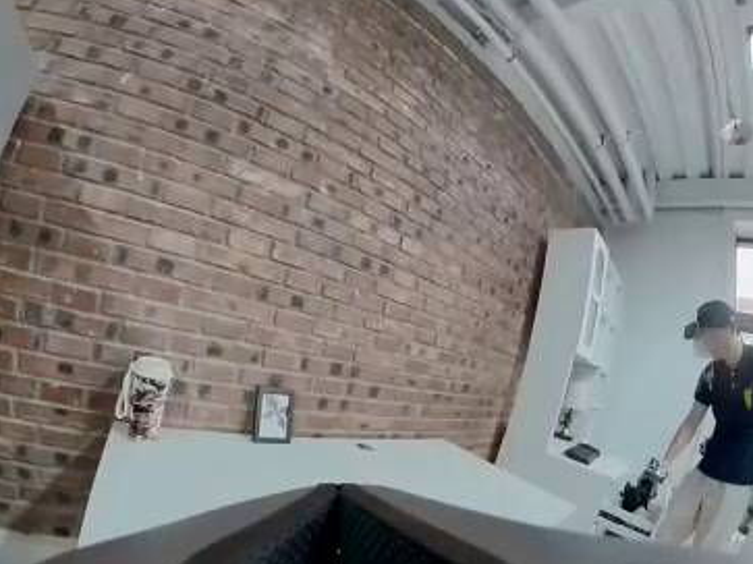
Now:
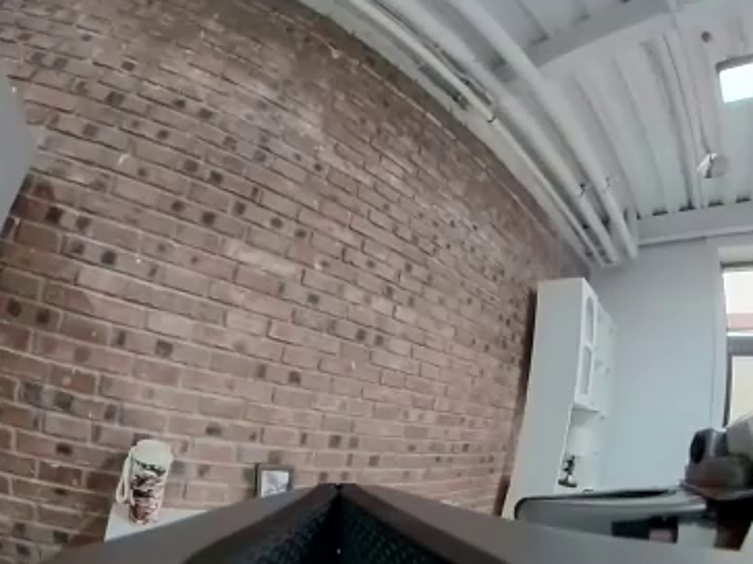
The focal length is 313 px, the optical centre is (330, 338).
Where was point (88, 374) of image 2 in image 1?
[89, 292]
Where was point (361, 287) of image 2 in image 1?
[368, 214]
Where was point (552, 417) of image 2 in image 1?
[554, 369]
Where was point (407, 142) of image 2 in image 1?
[422, 72]
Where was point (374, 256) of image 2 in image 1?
[382, 184]
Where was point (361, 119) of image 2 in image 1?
[374, 45]
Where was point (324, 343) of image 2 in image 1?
[328, 268]
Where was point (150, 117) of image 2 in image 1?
[154, 37]
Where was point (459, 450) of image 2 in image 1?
[459, 390]
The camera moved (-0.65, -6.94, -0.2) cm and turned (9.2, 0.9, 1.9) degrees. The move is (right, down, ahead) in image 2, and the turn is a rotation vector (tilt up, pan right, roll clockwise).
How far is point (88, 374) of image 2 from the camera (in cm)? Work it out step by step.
In image 1: (89, 292)
Lens distortion: too large to triangulate
Estimated depth ~ 59.5 cm
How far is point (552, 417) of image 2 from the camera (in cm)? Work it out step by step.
In image 1: (554, 369)
Lens distortion: too large to triangulate
Estimated depth ~ 131.2 cm
